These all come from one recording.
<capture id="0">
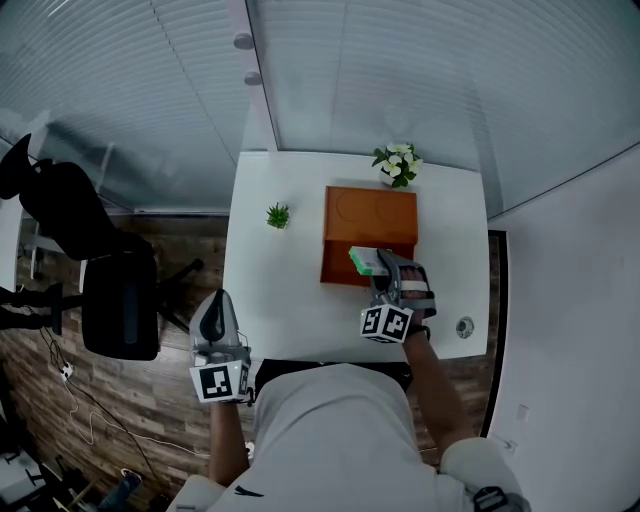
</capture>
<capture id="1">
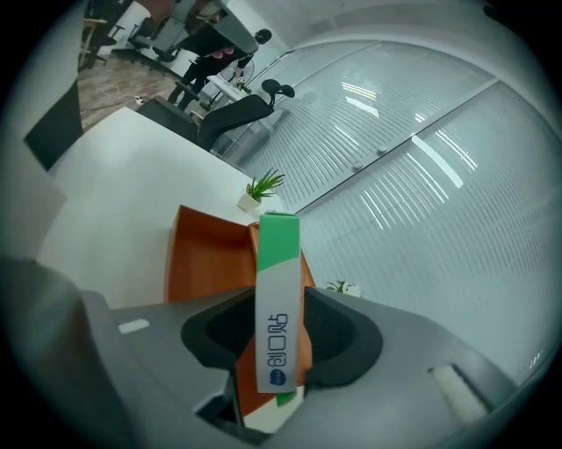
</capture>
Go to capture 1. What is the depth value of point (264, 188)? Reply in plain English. That's 0.317 m.
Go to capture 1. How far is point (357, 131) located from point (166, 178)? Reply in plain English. Roughly 0.655 m in a straight line.
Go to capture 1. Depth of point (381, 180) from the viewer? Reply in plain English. 0.363 m, roughly.
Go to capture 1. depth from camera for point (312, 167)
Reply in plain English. Close to 0.542 m.
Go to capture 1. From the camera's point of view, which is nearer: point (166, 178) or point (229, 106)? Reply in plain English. Point (166, 178) sits closer.
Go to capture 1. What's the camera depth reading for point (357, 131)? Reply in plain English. 0.441 m, roughly.
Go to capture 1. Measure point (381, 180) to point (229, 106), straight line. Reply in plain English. Straight line: 1.143 m.
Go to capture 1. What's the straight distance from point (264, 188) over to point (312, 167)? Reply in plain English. ~0.322 m
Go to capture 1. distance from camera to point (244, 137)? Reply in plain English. Depth: 1.169 m.
